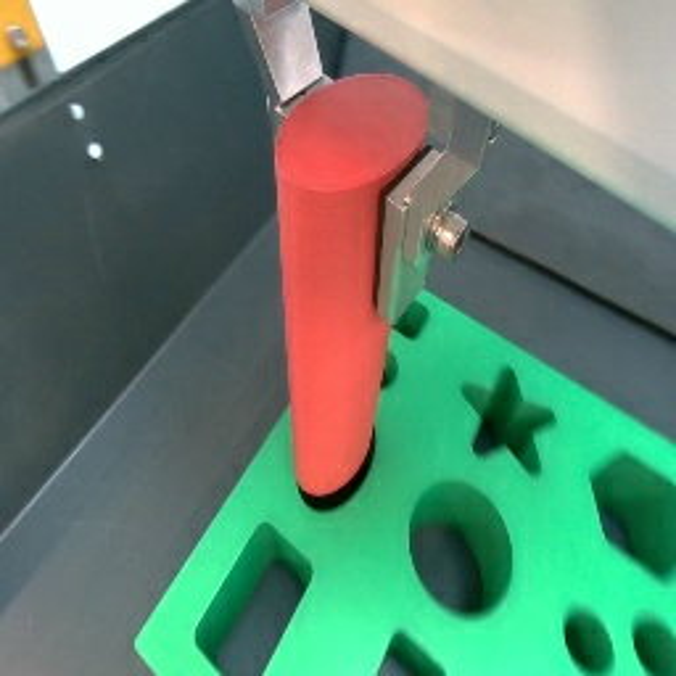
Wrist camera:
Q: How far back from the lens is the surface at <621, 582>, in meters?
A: The distance between the lens and the surface at <621, 582> is 0.200 meters.
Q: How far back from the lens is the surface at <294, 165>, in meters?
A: The distance between the lens and the surface at <294, 165> is 0.103 meters.
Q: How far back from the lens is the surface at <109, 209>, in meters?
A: The distance between the lens and the surface at <109, 209> is 0.273 meters.
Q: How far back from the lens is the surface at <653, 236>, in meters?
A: The distance between the lens and the surface at <653, 236> is 0.330 meters.
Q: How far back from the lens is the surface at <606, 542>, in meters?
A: The distance between the lens and the surface at <606, 542> is 0.209 meters.
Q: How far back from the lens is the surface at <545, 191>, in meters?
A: The distance between the lens and the surface at <545, 191> is 0.360 meters.
